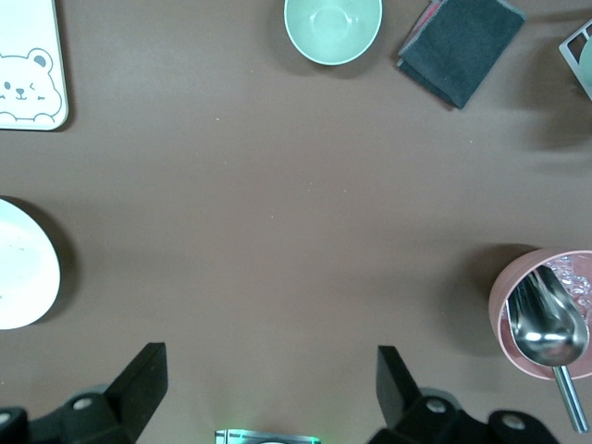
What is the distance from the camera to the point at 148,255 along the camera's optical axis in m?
0.571

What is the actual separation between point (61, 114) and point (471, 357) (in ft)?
2.453

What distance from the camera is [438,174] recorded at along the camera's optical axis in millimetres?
525

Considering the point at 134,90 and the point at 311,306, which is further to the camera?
the point at 311,306

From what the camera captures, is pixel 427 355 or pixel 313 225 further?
pixel 427 355

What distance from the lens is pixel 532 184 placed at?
0.524 metres

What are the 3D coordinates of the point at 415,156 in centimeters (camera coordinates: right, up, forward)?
(17.1, 9.7, 51.9)

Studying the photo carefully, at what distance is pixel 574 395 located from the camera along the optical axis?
1.600ft

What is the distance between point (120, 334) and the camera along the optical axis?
60.9 centimetres

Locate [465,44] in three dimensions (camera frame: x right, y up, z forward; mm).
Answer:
(220, 235, 467)

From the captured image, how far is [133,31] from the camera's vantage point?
489mm

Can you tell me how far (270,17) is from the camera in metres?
0.480

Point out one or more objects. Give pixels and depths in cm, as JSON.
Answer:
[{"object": "metal scoop", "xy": [548, 331], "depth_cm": 50.5}]

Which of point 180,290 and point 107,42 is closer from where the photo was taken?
point 107,42

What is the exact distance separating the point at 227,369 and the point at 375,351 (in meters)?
0.256

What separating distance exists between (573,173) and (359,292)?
0.361 metres

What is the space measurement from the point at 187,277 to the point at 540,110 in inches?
22.86

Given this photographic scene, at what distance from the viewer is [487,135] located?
509 mm
